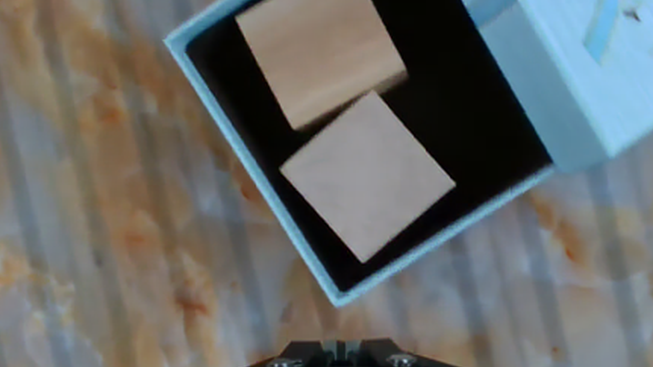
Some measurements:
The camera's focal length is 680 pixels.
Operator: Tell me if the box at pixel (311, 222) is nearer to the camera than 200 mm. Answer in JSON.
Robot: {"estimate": false}
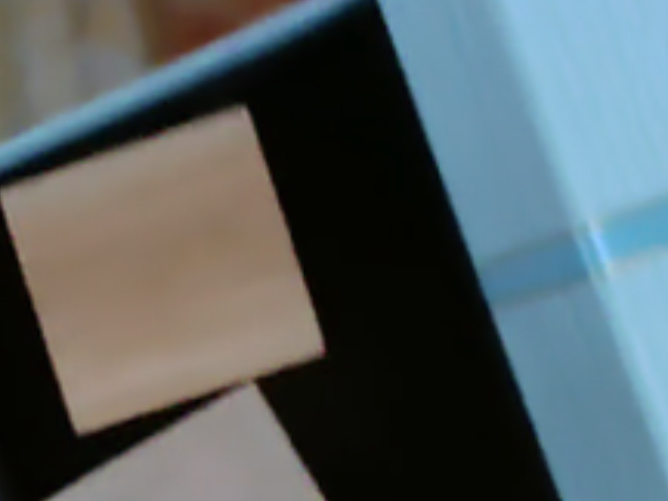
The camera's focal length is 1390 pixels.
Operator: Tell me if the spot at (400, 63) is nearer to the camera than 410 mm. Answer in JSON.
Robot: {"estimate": true}
